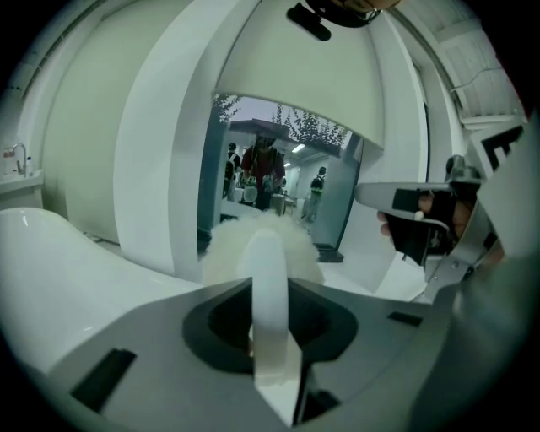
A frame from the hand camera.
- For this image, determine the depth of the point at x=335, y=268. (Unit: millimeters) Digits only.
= 632
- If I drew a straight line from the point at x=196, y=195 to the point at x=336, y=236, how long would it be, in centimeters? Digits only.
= 83.3
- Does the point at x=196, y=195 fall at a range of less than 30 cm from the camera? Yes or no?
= no
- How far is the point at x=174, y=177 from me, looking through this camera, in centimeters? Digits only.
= 26.2
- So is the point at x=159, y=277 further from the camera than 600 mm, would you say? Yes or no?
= no
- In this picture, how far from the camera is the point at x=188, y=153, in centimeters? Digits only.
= 30.5
